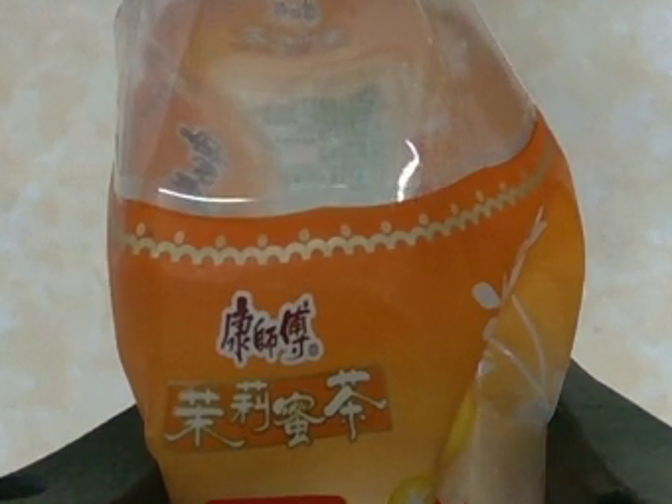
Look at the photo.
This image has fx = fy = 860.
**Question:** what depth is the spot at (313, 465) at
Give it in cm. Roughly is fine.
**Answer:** 8 centimeters.

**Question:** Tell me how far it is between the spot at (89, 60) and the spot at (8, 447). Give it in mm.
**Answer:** 173 millimeters.

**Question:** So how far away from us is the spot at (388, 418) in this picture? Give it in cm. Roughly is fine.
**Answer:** 8 centimeters.

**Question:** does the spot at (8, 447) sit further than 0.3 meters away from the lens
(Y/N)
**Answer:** Y.

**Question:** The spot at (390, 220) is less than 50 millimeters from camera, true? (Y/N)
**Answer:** N.

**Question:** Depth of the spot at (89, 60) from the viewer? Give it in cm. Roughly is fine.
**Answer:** 37 centimeters.

